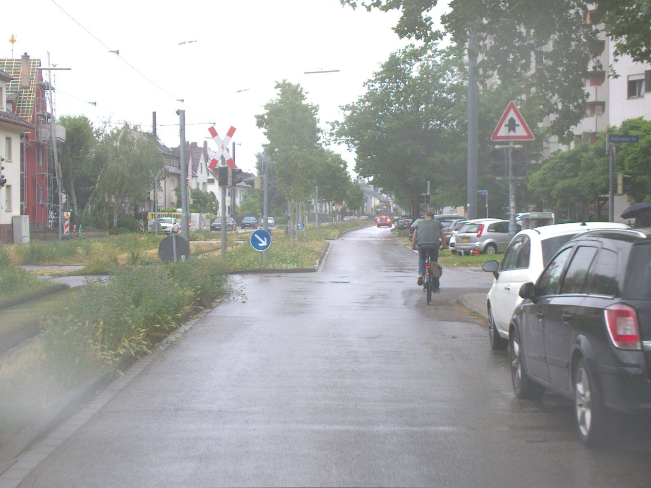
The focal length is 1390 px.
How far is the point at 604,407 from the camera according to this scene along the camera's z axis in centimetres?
922

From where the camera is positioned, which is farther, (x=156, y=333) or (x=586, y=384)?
(x=156, y=333)

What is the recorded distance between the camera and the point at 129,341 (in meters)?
14.2

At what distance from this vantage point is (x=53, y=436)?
965 cm

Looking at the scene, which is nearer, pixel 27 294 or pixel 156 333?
pixel 156 333

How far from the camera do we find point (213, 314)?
837 inches

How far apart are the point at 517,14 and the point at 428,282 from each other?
218 inches

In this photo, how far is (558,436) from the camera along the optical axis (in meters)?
9.97

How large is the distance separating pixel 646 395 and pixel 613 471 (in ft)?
1.71

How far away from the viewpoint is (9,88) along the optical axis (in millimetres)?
76624

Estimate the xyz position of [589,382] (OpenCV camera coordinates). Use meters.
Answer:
(1.84, 0.96, 9.73)

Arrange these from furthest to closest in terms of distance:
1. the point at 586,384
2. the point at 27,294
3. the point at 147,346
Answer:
the point at 27,294 > the point at 147,346 > the point at 586,384

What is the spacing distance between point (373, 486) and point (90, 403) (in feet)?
12.0

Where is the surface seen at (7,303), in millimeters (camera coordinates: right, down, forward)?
(-5312, 987, 23264)

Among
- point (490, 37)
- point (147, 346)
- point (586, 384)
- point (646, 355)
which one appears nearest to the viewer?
point (646, 355)

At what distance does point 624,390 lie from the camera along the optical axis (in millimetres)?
8856

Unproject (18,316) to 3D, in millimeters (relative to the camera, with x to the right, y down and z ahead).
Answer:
(-4450, 1041, 20206)

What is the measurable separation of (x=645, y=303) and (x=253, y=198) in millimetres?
30548

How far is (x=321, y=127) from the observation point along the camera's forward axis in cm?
5191

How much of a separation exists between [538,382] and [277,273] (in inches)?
1079

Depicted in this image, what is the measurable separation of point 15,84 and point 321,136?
3138cm

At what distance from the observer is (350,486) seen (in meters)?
7.95

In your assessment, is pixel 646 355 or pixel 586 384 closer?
pixel 646 355
